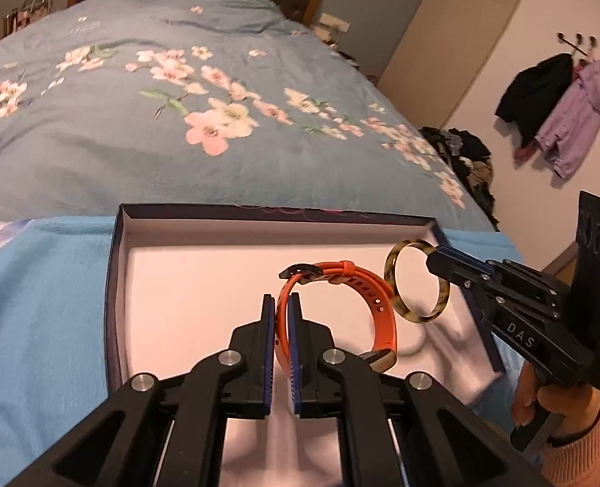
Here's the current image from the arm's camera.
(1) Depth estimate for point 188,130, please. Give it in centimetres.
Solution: 34.2 centimetres
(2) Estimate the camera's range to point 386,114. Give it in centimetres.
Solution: 86.7 centimetres
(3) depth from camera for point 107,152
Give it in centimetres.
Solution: 27.1 centimetres
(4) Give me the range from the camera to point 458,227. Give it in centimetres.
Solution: 56.6 centimetres
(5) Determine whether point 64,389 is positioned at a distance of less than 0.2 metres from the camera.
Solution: yes
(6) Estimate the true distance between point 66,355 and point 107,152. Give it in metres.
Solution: 0.260 metres
